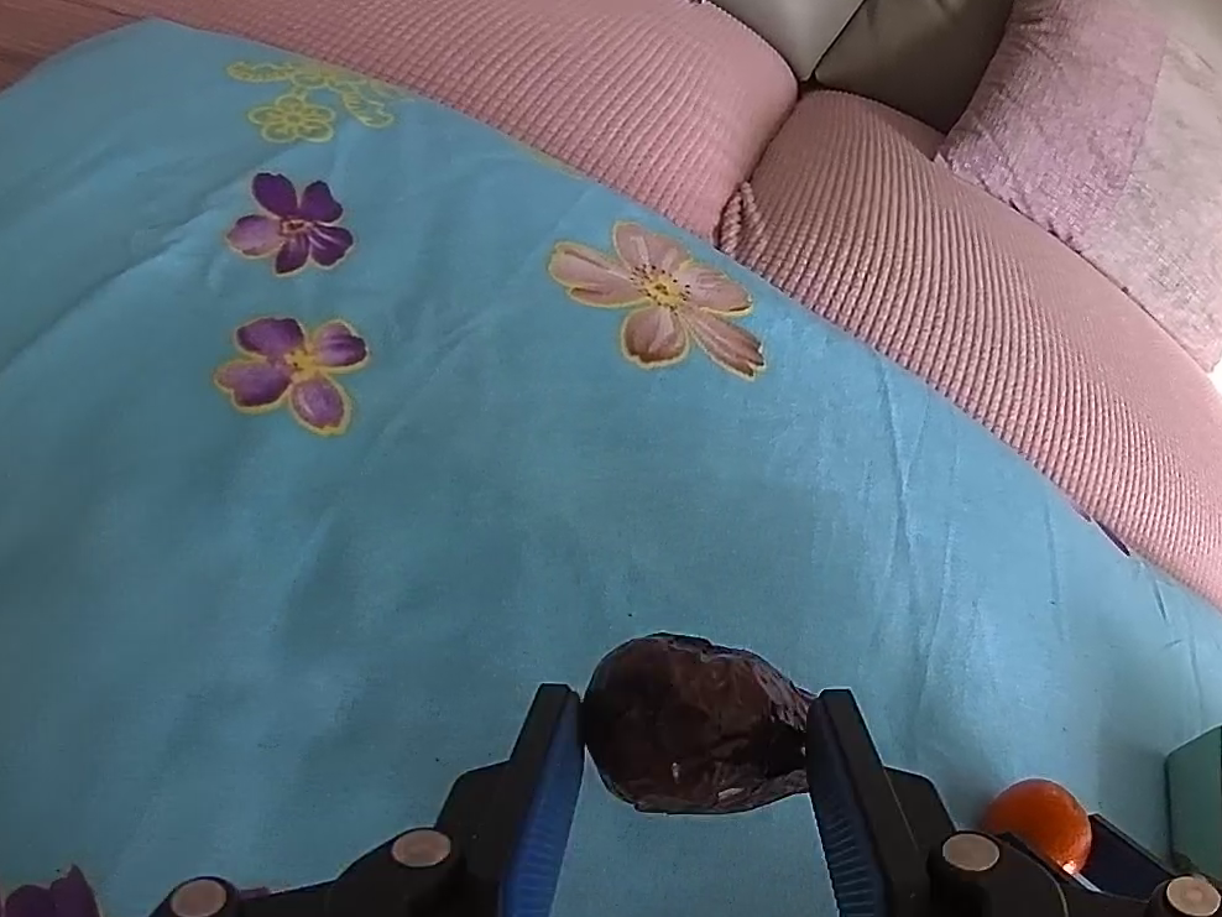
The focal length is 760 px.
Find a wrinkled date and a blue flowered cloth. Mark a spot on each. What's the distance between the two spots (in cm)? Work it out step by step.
Wrinkled date: at (689, 725), depth ≈ 11.4 cm
Blue flowered cloth: at (167, 479), depth ≈ 14.8 cm
Difference in the image plane ≈ 12.8 cm
Depth difference = 14.8 - 11.4 = 3.4 cm
Distance = √(difference in the image plane² + depth difference²) = √(12.8² + 3.4²) = 13.2 cm
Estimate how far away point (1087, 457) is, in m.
0.407
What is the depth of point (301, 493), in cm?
16.5
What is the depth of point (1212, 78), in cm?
60.5
